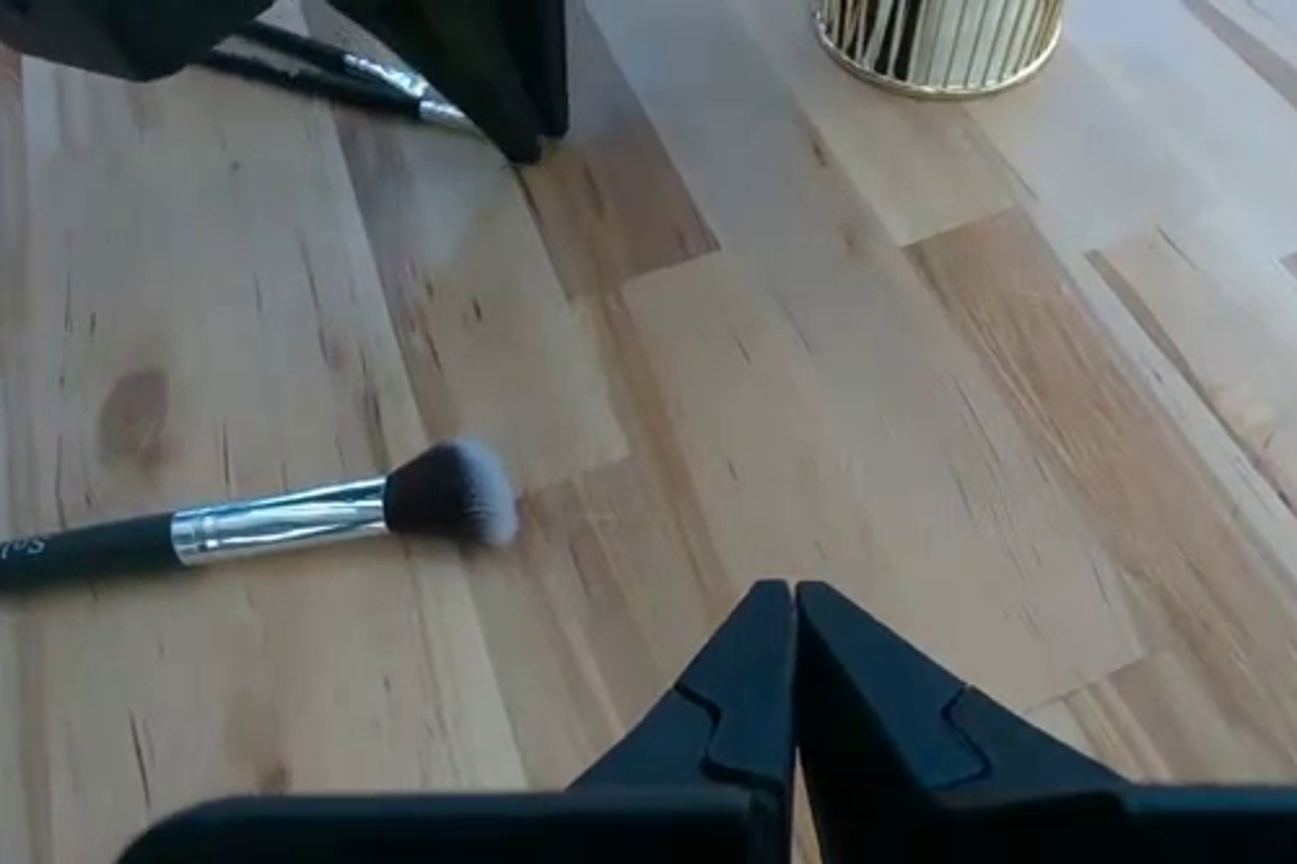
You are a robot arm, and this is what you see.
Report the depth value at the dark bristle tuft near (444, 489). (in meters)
0.180 meters.

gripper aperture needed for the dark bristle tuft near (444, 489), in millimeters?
27 millimeters.

